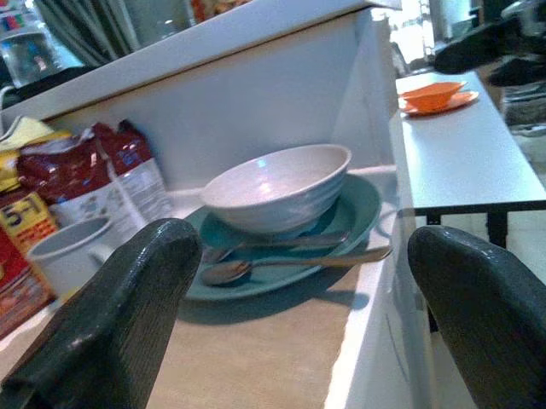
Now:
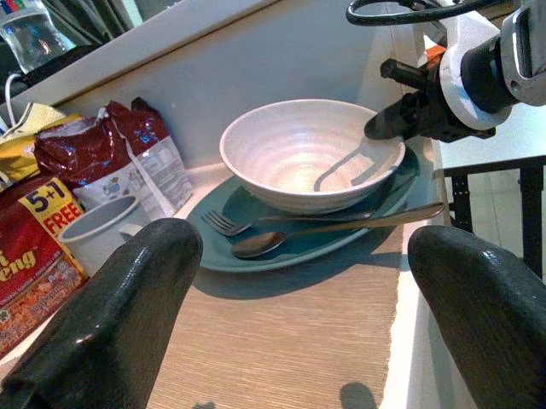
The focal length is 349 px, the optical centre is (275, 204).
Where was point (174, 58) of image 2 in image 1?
[163, 86]
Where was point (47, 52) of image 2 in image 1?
[43, 69]
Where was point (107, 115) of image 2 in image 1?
[91, 135]
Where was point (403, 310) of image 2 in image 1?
[347, 349]
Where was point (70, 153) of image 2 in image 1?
[51, 170]
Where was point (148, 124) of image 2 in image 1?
[132, 146]
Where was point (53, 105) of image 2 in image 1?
[43, 119]
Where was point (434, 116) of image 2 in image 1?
moved
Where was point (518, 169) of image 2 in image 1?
[486, 214]
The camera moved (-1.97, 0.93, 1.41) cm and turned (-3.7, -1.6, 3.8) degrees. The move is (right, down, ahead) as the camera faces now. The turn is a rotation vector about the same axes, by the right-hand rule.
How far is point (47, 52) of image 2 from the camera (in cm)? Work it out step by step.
In image 1: (43, 69)
Lens distortion: small
Without the rotation = (43, 69) rotated by (3.7, 1.6, -3.8) degrees = (42, 61)
Parallax in y = 61 − 52 = 9 px, too small to triangulate
Estimated depth ≈ 64.0 cm
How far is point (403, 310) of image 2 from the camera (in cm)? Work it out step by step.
In image 1: (347, 349)
Lens distortion: small
Without the rotation = (347, 349) rotated by (3.7, 1.6, -3.8) degrees = (364, 319)
Parallax in x = 364 − 403 = -39 px
Pixels from centre = 364 − 275 = 89 px
Depth = (focal length × move right − pixels from centre × move ahead) ÷ parallax = (349 × (-1.97) − 89 × 1.41) ÷ (-39) = (-687.53 − 125.49) ÷ (-39) = -813.02 ÷ (-39) = 20.8 cm
